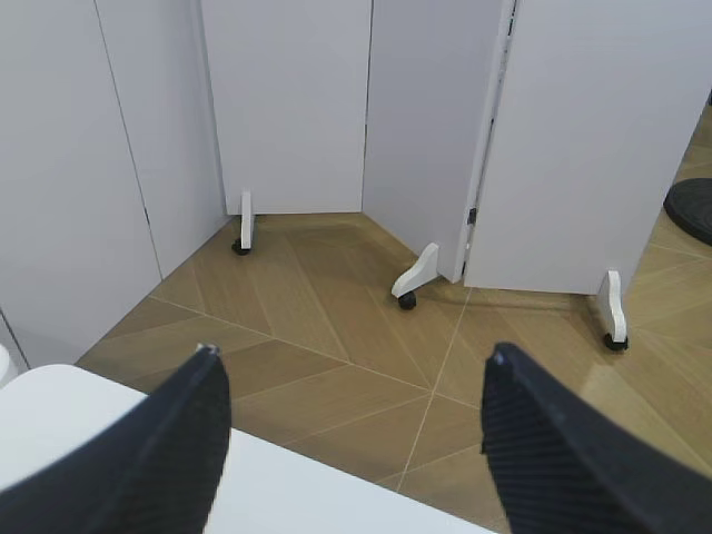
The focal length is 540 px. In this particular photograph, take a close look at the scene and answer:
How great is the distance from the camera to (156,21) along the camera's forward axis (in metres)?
1.168

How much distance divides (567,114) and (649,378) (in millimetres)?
624

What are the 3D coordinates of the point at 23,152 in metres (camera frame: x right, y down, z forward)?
(-0.574, -0.159, 0.944)

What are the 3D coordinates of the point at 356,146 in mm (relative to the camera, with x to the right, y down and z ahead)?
(-6, -269, 1479)

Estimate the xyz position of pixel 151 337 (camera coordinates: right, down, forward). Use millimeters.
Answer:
(-483, 215, 1281)

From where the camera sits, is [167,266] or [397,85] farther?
[167,266]

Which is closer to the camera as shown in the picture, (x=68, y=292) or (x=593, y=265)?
(x=68, y=292)

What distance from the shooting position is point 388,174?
1452mm

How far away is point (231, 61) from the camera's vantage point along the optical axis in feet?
4.379

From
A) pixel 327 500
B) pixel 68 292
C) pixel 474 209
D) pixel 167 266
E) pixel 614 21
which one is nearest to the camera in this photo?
pixel 327 500

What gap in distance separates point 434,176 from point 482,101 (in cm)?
24.8

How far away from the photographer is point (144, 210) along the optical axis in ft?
4.252

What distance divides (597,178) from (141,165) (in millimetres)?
1006

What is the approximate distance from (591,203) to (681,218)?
838mm

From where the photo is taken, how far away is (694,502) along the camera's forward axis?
0.211ft

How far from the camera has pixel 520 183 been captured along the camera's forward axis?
1.193m

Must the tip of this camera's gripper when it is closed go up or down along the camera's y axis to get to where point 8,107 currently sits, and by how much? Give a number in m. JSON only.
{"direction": "up", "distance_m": 0.249}

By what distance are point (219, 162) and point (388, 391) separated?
82.2cm

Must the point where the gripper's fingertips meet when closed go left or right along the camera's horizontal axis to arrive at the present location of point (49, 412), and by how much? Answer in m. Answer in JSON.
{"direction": "left", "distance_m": 0.187}

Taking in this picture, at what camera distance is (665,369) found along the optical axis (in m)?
1.258

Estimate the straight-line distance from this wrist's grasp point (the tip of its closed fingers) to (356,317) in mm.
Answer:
1243

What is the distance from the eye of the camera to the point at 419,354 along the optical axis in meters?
1.266

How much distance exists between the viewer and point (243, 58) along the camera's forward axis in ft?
4.363

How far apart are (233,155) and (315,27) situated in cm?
41.7

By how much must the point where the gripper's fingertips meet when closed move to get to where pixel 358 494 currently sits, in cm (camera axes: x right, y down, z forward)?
(0.1, 10.7, 17.2)

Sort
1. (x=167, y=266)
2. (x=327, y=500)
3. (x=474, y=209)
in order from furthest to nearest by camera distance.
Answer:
1. (x=167, y=266)
2. (x=474, y=209)
3. (x=327, y=500)

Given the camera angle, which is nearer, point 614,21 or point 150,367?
point 614,21
